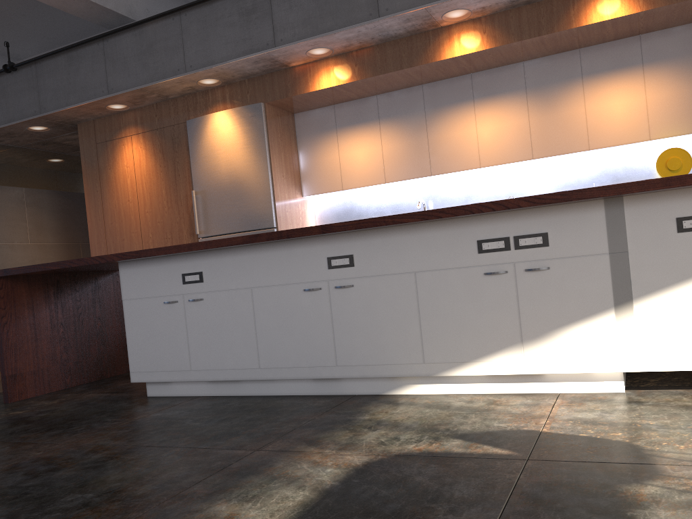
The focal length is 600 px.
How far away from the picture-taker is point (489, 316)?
2993 millimetres

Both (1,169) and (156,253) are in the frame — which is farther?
(1,169)

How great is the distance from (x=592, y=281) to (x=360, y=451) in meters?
1.34

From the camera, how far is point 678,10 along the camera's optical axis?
460 cm

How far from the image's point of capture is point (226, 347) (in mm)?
3649

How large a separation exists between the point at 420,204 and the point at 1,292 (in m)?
3.60

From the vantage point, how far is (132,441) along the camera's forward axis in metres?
2.83

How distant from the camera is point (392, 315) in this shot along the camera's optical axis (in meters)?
3.20

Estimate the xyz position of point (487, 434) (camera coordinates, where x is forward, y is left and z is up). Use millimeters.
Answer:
(2364, -459, -641)

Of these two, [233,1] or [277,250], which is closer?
[277,250]

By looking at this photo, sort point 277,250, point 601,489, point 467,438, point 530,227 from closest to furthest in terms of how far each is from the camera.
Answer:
point 601,489, point 467,438, point 530,227, point 277,250

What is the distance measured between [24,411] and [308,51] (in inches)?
145

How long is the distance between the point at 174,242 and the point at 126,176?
39.5 inches

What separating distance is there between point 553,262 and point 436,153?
316 cm

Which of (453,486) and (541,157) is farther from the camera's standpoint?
(541,157)

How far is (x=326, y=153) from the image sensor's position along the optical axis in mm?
6286

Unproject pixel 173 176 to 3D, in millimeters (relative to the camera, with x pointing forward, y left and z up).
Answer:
(6423, 2128, 1029)

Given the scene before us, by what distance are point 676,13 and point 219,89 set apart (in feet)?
13.8

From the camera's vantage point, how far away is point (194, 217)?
621 cm

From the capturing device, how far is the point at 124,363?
5277 millimetres

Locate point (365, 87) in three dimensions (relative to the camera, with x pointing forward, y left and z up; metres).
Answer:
(5.75, 0.06, 1.78)

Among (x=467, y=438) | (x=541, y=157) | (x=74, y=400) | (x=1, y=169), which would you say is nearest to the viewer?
(x=467, y=438)

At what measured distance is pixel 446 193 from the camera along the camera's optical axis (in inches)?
237
